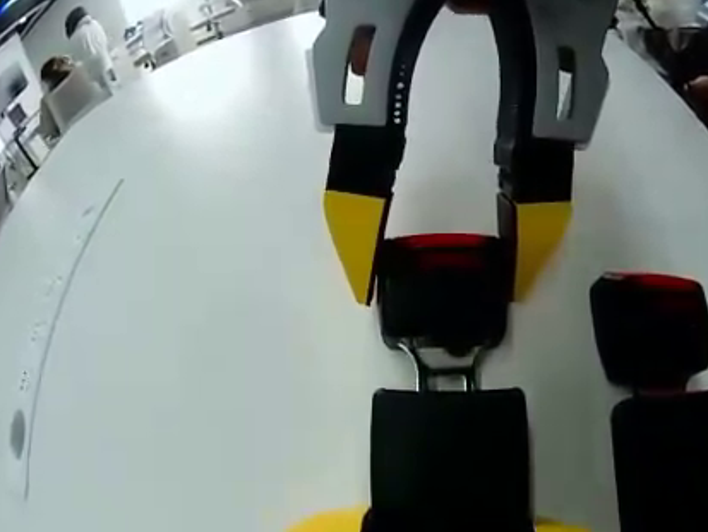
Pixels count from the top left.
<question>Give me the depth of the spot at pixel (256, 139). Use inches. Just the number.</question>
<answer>10.5</answer>
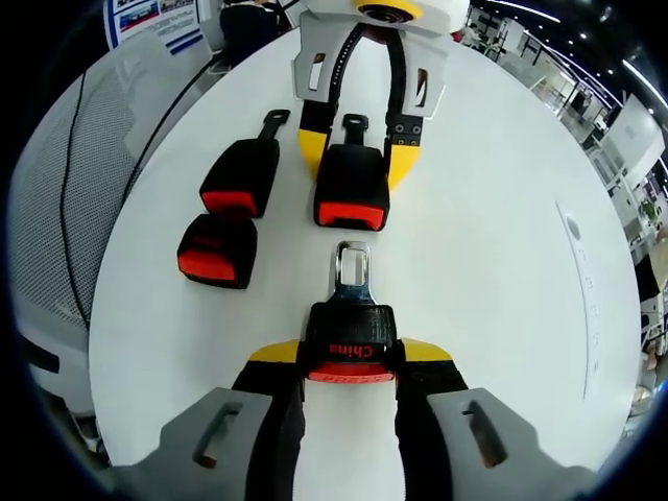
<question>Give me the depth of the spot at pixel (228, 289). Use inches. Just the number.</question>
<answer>5.5</answer>
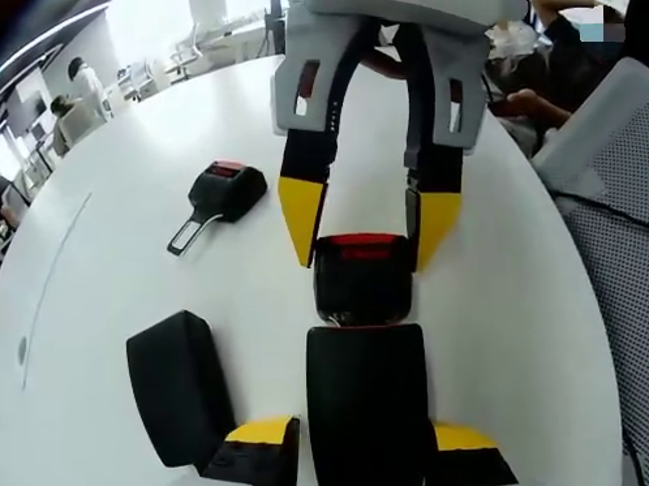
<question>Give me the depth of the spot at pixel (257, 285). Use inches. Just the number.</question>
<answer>6.5</answer>
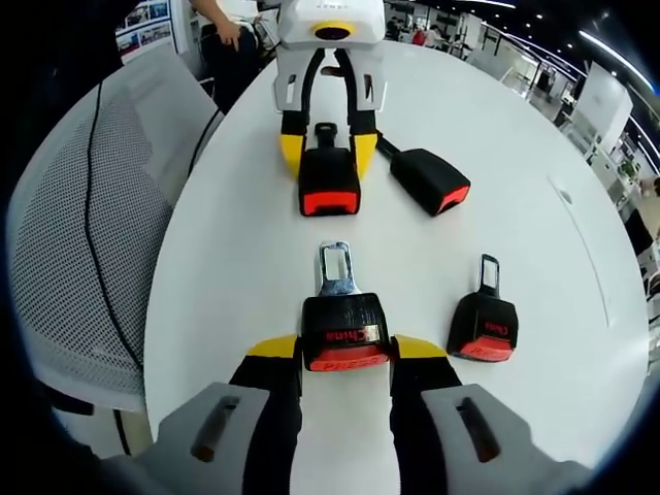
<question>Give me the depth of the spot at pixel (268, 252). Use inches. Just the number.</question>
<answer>6.7</answer>
